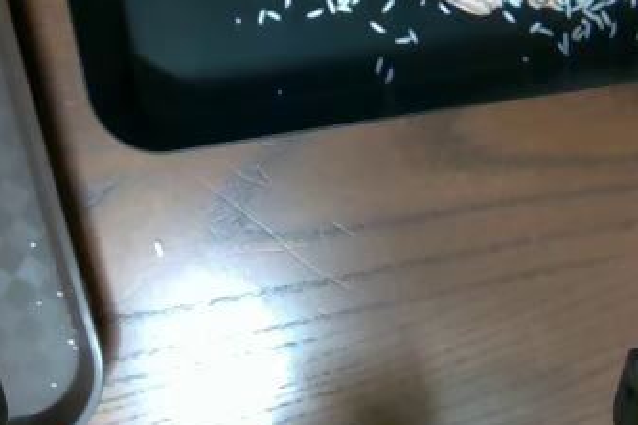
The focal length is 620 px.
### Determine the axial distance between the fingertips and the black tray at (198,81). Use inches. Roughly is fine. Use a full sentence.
Counting only the direction the gripper points, the black tray at (198,81) is ahead of the jaw tips by 7 inches.

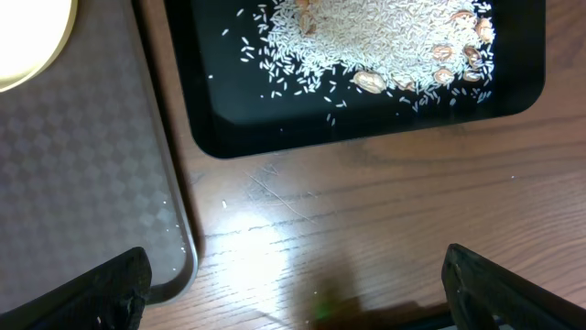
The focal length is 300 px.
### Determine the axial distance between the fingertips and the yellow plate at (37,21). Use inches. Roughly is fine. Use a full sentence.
Counting only the direction the gripper points, the yellow plate at (37,21) is ahead of the jaw tips by 8 inches.

